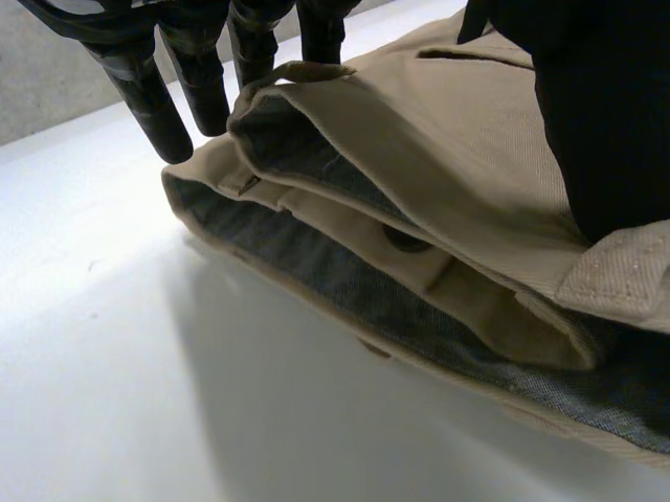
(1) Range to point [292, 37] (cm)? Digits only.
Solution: 71.6
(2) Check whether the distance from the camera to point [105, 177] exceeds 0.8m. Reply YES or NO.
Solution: NO
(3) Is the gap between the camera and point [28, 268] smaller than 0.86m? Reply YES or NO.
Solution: YES
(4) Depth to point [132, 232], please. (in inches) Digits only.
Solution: 15.1
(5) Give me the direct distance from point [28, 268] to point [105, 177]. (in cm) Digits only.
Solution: 14.1
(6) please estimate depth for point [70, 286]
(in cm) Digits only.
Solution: 34.3
